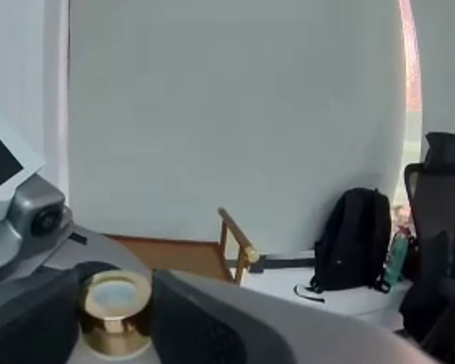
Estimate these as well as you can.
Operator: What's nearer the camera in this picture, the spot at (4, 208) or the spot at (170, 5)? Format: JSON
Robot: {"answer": "spot at (4, 208)"}
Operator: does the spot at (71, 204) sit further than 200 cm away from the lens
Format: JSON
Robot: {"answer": false}
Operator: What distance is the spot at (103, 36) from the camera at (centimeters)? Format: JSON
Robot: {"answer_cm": 88.1}
